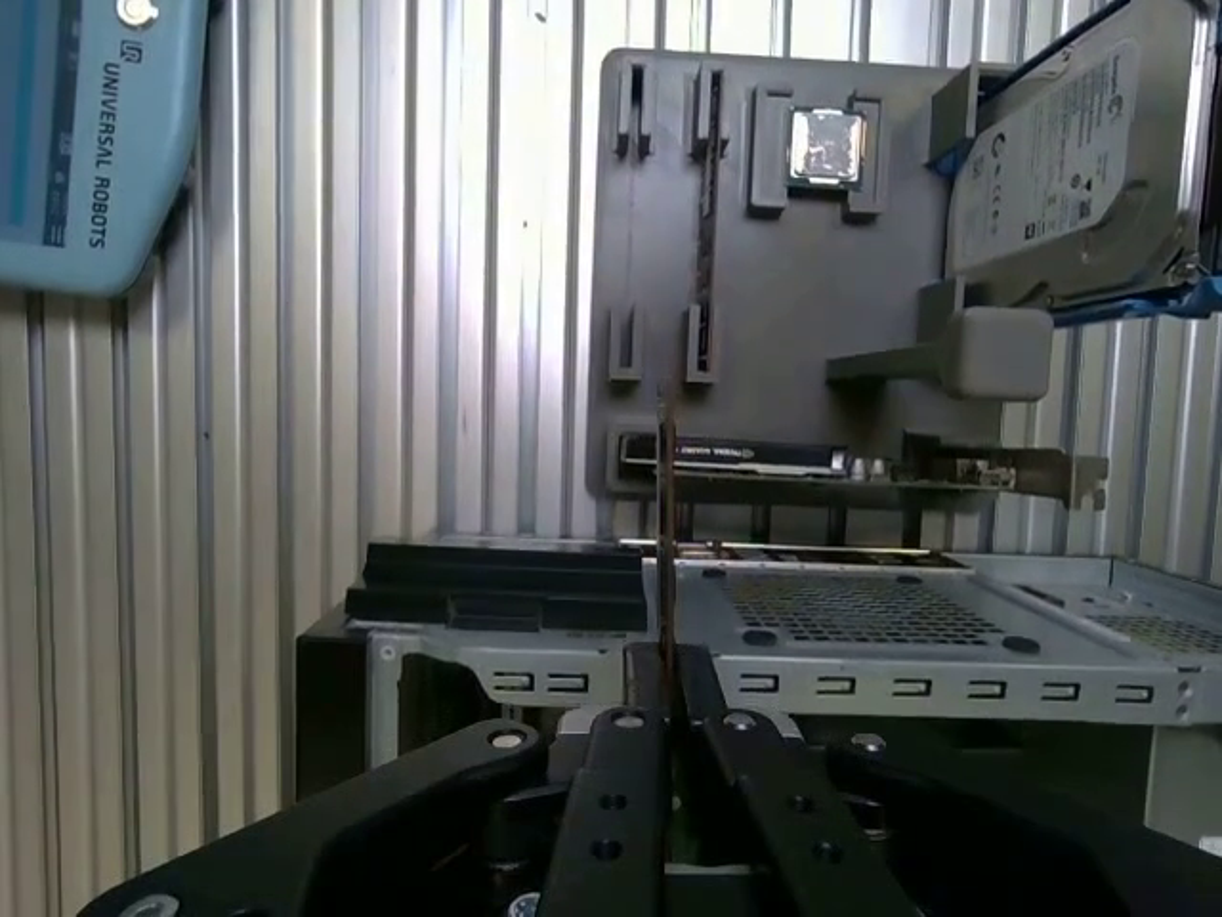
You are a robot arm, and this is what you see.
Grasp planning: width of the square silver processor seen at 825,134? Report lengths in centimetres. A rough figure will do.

3 centimetres

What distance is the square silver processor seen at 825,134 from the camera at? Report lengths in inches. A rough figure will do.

14 inches

